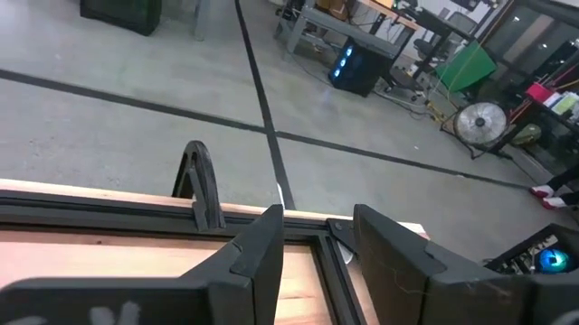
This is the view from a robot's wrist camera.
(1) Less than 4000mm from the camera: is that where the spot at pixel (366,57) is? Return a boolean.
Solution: True
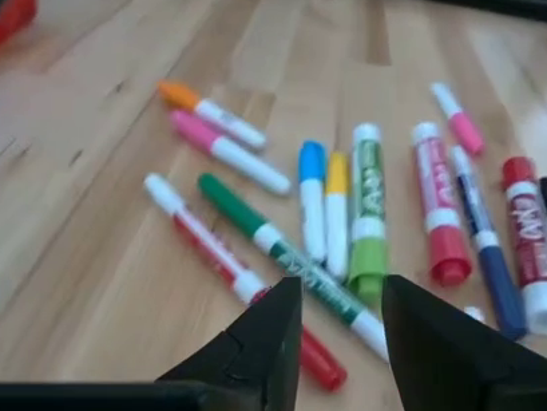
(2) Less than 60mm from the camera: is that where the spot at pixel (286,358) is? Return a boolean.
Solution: False
